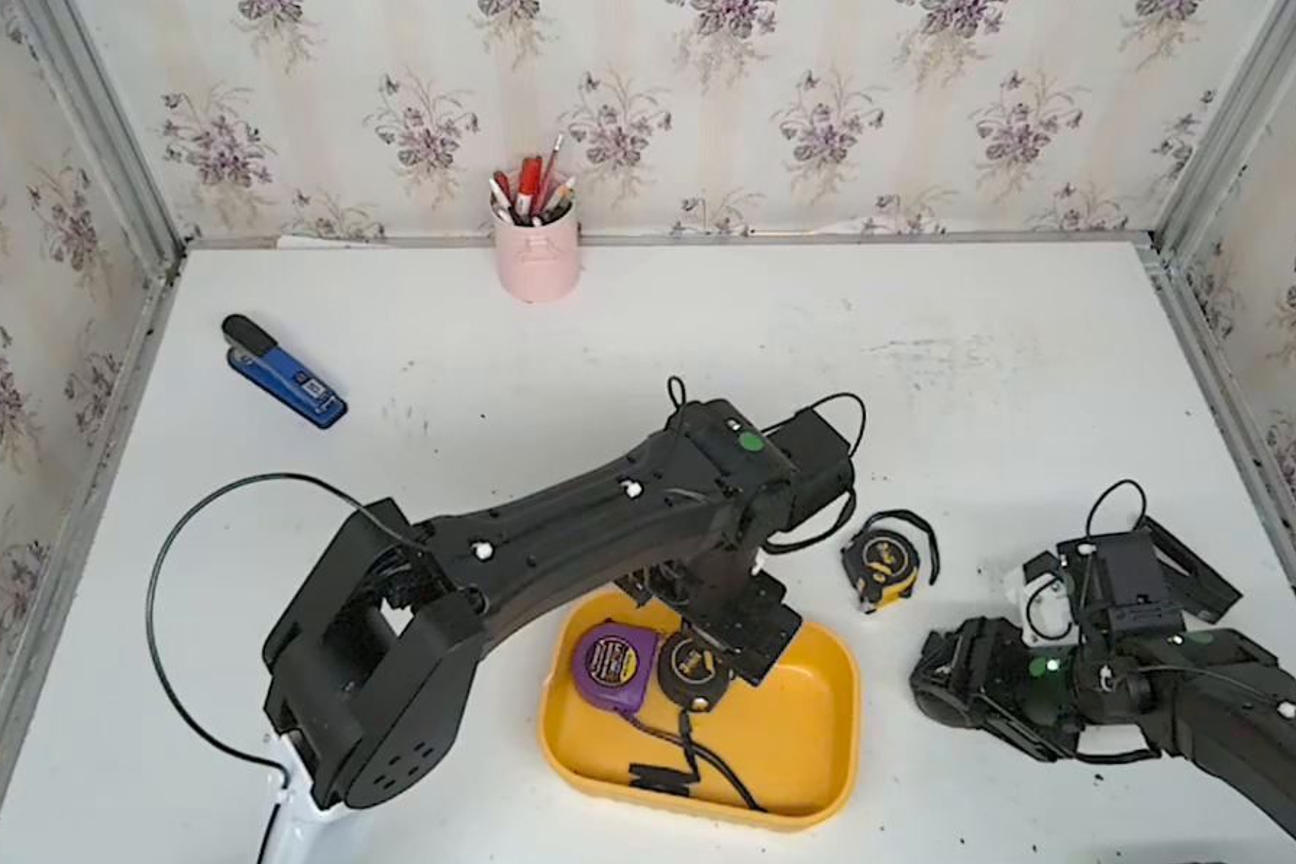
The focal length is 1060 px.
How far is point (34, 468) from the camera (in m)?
1.01
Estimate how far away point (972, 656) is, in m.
0.80
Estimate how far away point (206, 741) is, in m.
0.48
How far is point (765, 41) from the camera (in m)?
1.09
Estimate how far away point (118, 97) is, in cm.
109.9
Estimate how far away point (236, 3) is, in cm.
103.4
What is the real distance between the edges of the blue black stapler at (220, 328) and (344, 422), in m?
0.16
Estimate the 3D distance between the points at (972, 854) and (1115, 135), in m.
0.77
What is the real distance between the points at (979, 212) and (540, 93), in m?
0.54
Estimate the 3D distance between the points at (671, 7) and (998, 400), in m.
0.52
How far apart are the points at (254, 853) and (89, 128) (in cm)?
81.0
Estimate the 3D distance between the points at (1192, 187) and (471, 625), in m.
1.06
